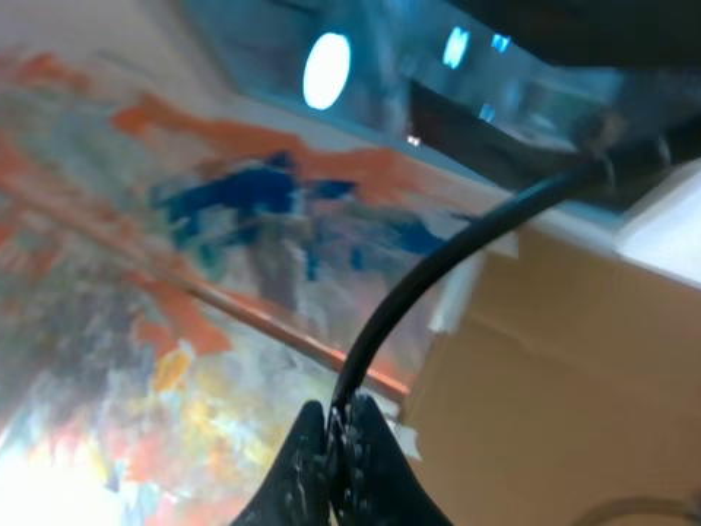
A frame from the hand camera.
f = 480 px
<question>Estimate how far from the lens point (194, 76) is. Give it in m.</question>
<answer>About 1.150 meters from the camera.</answer>
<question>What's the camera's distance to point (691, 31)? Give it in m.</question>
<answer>Maybe 0.494 meters.</answer>
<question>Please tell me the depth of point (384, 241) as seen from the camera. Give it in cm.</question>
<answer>Depth: 106.0 centimeters.</answer>
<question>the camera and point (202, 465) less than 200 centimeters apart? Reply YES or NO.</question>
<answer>YES</answer>
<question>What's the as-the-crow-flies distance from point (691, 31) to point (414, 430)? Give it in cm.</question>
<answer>It comes to 76.0 centimeters.</answer>
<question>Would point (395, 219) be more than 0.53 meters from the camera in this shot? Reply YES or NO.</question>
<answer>YES</answer>
